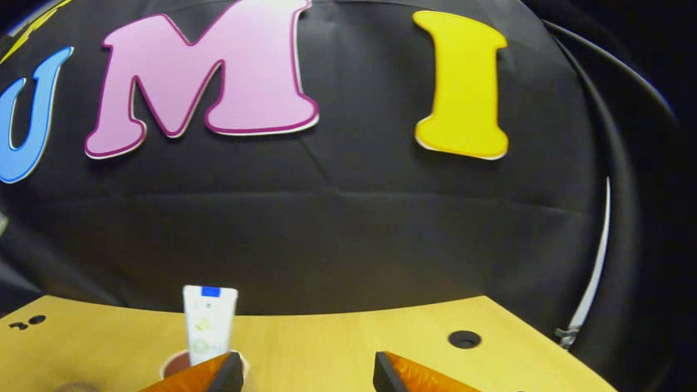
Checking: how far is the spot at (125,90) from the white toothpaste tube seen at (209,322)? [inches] It's about 15.0 in.
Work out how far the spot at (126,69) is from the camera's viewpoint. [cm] Looks like 25.1 cm.
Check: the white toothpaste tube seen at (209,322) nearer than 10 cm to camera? no
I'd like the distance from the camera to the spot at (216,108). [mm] Looks like 306 mm.
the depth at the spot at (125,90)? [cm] 25.8 cm.
